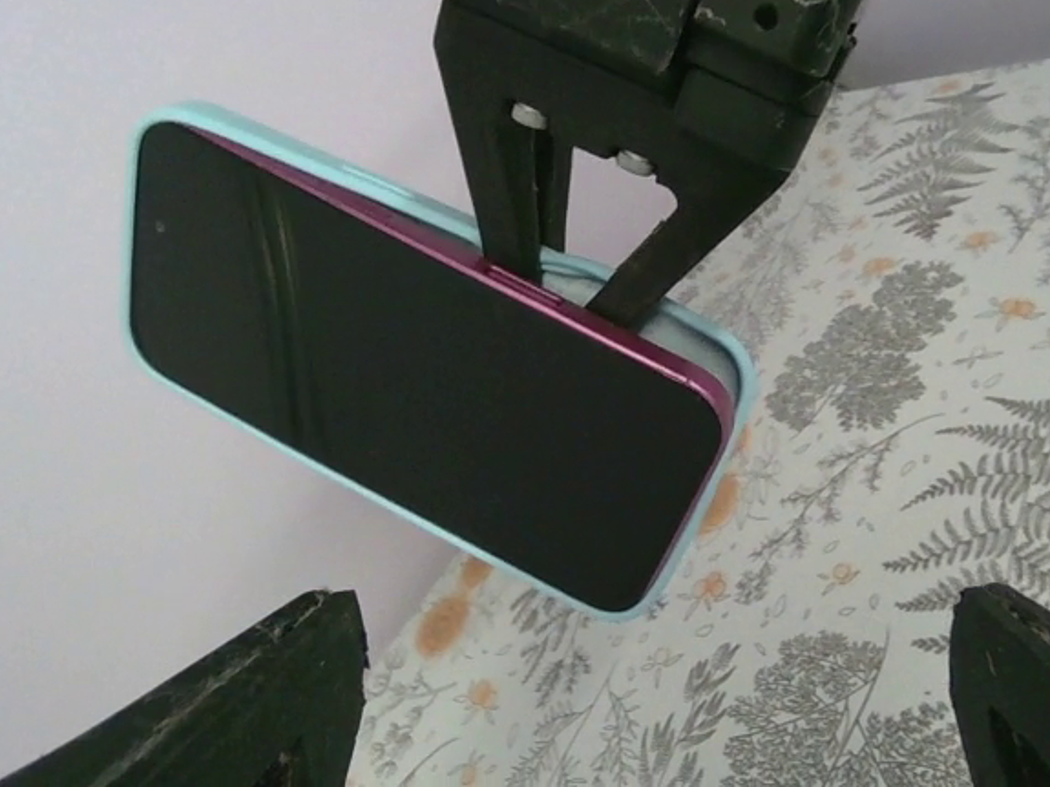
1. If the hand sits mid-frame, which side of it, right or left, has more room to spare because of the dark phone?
right
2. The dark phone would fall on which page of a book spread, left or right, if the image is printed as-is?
left
